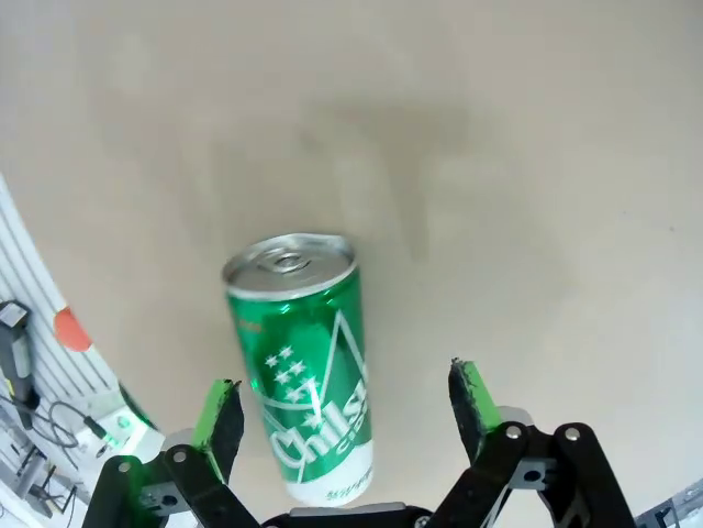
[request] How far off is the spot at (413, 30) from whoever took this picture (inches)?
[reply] approx. 4.9 inches
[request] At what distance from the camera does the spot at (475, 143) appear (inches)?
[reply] approx. 5.4 inches
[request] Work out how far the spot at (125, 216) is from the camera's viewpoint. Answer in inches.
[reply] approx. 7.3 inches
